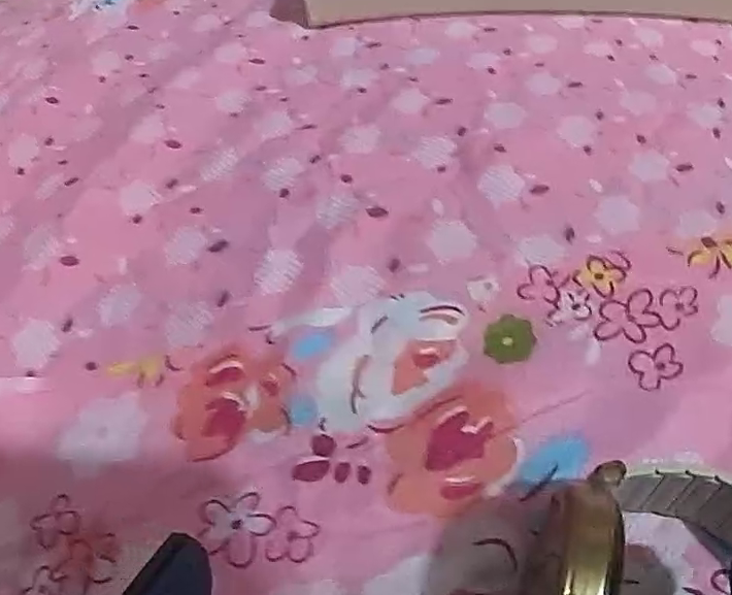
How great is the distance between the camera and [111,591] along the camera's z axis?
0.436 feet

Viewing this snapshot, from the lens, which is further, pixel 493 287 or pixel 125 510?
pixel 493 287

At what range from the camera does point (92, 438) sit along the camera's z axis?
16.1 centimetres

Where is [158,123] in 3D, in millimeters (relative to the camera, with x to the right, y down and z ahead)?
(-82, -68, 235)

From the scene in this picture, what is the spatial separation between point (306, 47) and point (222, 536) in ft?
0.716

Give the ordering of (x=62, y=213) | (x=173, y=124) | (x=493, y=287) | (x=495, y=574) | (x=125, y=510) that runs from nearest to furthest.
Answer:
(x=495, y=574) < (x=125, y=510) < (x=493, y=287) < (x=62, y=213) < (x=173, y=124)

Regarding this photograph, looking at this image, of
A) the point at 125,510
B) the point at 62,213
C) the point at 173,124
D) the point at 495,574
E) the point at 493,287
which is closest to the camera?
the point at 495,574

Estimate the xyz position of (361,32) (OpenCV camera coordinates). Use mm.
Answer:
(-5, -123, 281)

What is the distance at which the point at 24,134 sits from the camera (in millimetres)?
256

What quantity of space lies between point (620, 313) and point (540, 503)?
5.8cm

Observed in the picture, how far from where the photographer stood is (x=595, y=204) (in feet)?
0.616

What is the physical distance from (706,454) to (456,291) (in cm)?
7.9

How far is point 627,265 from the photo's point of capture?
17.0 centimetres

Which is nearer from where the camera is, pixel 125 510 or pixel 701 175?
pixel 125 510

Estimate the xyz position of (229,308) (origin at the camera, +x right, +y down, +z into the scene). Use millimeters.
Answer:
(-40, 3, 182)

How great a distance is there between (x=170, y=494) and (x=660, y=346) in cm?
12.9

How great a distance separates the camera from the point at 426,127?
223 millimetres

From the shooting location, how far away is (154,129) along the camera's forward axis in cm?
23.3

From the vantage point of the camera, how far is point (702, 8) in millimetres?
259

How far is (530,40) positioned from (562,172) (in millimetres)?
95

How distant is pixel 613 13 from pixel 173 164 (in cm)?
21.2

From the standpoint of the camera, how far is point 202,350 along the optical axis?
0.174 m

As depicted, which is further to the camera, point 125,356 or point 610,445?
point 125,356
